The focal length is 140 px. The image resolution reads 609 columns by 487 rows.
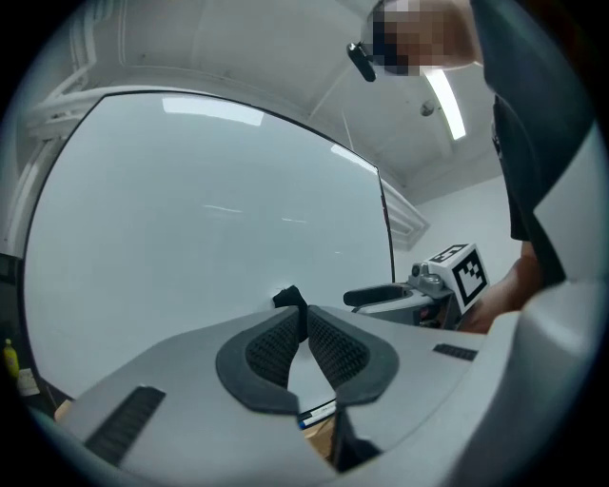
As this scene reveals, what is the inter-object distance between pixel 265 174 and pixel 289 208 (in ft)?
0.354

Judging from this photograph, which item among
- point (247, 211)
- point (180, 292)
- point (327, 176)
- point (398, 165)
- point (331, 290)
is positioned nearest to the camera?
point (180, 292)

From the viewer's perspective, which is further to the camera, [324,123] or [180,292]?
[324,123]

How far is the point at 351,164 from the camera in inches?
21.12

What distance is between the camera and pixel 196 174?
0.252m

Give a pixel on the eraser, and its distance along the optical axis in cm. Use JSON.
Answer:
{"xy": [288, 297], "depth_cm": 27.2}

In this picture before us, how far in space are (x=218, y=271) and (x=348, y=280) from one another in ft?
1.113

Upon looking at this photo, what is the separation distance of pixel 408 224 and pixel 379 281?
2.761 m

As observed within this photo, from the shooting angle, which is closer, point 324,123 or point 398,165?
point 324,123

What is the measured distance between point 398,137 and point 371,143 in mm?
518

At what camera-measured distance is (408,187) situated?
2985 mm

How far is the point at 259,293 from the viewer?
275 mm

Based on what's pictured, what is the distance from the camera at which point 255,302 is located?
0.267 m

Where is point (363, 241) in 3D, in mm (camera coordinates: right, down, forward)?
(201, 4, 472)

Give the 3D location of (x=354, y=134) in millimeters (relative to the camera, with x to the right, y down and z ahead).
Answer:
(864, -1825, 2075)

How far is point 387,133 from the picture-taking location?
77.38 inches

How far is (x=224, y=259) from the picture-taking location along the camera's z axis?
255 mm

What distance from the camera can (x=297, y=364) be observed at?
0.845ft
